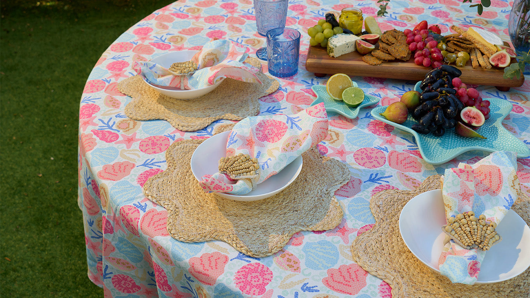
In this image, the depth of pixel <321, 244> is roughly 87.2 centimeters.
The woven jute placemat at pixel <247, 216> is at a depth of 91.2 centimeters.
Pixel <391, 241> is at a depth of 86.5 centimeters.
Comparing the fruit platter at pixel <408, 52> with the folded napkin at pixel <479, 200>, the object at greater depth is the fruit platter.
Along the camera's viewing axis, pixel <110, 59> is 135.3 centimeters out.
